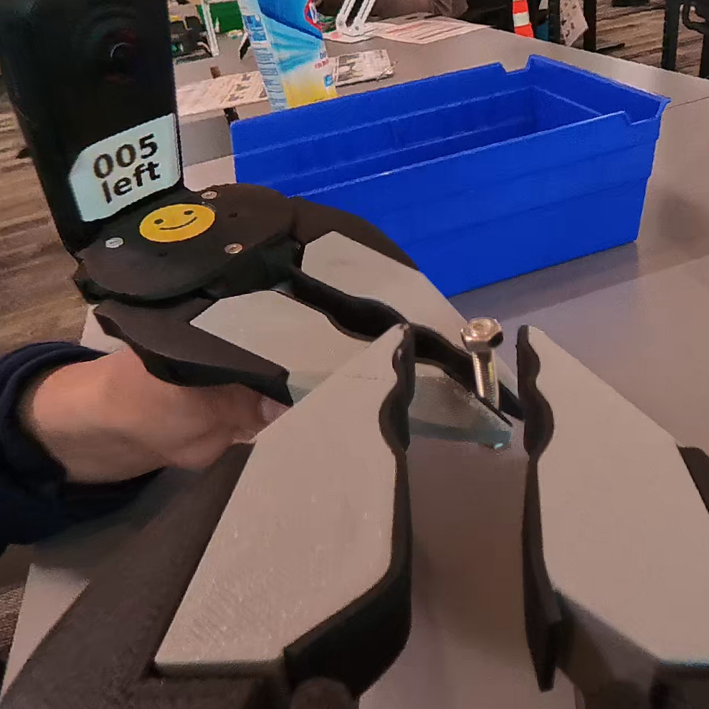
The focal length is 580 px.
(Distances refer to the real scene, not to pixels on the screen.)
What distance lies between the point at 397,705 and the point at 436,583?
4.9cm

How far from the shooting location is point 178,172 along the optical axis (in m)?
0.239

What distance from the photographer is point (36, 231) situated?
10.705 feet

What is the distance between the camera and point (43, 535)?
1.092 ft

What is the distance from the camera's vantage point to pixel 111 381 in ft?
0.888

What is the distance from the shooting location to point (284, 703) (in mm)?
65

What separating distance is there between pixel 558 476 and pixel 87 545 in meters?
0.298

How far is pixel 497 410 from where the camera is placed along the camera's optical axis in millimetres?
155

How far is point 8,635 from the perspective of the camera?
49.01 inches

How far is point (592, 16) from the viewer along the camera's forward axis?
388.5 cm

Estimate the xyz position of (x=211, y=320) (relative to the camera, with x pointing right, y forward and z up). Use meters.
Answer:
(-0.040, 0.188, 0.010)

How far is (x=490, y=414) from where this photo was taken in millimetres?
155

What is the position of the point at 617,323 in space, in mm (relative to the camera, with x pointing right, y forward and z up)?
(170, 345, 20)

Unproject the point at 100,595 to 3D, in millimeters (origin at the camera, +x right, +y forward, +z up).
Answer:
(-29, 76, -29)
